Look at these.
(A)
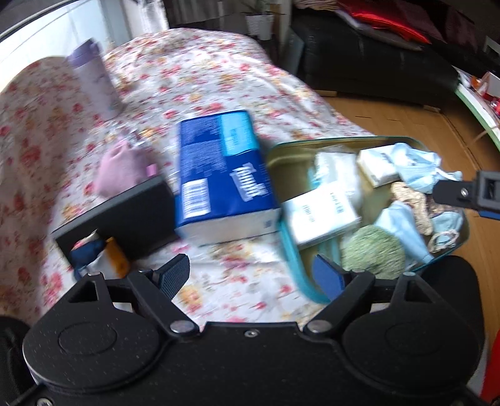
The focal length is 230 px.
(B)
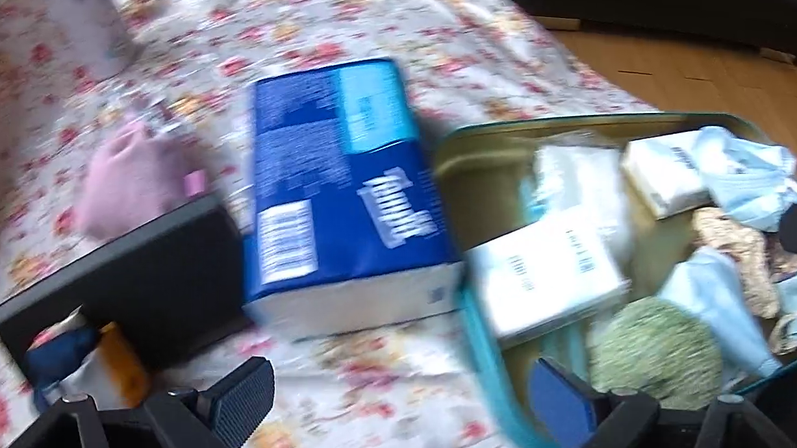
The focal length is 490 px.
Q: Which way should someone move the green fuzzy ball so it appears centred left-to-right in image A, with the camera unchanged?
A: left
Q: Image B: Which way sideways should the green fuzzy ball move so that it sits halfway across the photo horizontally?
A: left
